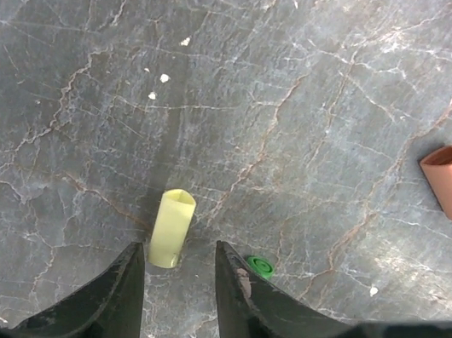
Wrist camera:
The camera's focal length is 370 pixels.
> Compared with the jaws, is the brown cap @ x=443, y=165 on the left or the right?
right
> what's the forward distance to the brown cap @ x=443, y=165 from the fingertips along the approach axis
Looks like 1.2 cm.
